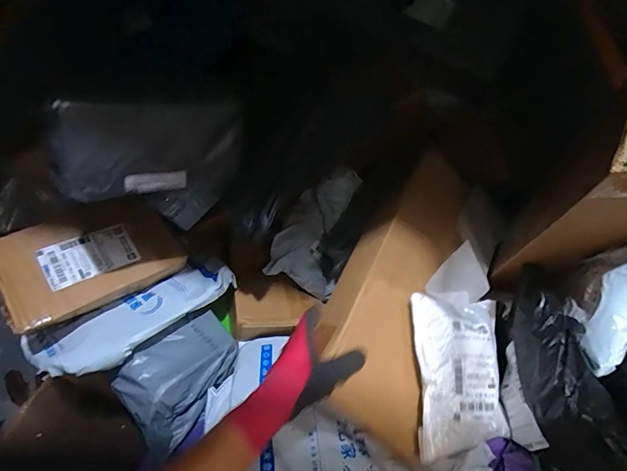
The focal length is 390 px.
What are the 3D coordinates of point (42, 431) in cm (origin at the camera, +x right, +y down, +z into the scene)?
(-48.0, 34.7, 69.1)

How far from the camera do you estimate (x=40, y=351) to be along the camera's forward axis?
0.58m

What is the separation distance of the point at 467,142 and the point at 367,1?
1.385 ft

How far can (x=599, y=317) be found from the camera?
1.506ft

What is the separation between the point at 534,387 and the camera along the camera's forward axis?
468 mm

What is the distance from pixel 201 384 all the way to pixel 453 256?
42.7cm

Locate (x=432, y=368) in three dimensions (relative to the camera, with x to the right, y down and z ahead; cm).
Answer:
(15.2, 17.0, 49.9)

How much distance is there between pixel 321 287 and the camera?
71.2 cm

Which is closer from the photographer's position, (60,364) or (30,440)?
(60,364)

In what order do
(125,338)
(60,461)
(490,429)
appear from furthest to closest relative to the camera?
(60,461), (125,338), (490,429)

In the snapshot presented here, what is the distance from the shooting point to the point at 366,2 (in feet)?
2.46

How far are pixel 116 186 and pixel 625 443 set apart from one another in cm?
61.9

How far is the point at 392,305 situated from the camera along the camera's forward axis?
51.6 centimetres

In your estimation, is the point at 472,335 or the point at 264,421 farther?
the point at 472,335

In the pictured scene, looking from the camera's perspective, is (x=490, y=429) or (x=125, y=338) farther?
(x=125, y=338)

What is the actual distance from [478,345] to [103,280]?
1.813 ft

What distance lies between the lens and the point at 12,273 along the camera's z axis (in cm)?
57.3

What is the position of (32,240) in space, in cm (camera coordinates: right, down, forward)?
(-42.2, 0.8, 58.6)

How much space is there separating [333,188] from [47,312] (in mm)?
483

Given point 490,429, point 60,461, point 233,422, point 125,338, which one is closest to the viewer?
point 233,422

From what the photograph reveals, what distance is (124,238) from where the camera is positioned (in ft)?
2.10

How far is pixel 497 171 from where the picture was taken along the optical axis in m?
0.95

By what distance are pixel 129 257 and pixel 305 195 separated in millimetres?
325
